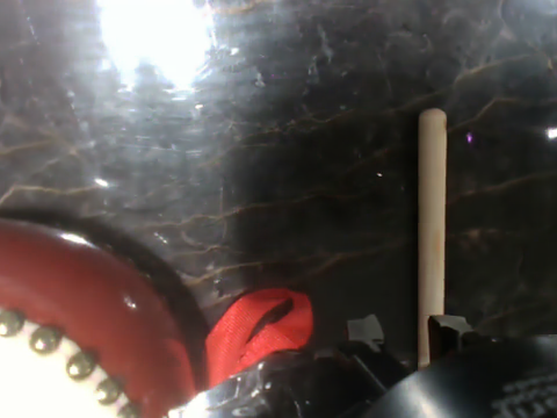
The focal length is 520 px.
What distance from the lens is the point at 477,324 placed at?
0.316 m

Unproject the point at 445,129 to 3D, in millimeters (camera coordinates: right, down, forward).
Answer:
(89, -42, 275)

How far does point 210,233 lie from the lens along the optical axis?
29.0 cm

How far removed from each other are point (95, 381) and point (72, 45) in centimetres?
16.1

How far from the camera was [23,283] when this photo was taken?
0.197 metres

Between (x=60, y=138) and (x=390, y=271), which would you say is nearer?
(x=60, y=138)

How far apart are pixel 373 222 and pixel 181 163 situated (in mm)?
110

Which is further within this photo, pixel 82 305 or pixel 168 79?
pixel 168 79

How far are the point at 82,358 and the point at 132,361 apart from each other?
2.2 centimetres

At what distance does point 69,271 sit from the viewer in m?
0.215

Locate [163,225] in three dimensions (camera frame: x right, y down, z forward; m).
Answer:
(-0.062, 0.009, 0.286)

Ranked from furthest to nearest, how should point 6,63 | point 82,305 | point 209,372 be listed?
1. point 209,372
2. point 6,63
3. point 82,305

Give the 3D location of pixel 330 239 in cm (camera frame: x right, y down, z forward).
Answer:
(2.9, 1.7, 29.6)

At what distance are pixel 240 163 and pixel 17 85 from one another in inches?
4.43

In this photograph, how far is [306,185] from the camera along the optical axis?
28.7 centimetres

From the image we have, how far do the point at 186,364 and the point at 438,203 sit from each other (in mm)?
155

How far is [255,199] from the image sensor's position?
287mm

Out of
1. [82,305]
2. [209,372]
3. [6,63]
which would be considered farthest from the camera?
[209,372]

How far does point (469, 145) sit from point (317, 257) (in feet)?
0.348

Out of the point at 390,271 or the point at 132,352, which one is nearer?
the point at 132,352

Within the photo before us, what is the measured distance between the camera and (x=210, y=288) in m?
0.297

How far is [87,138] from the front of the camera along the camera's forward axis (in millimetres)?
273

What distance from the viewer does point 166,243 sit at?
28.9 cm
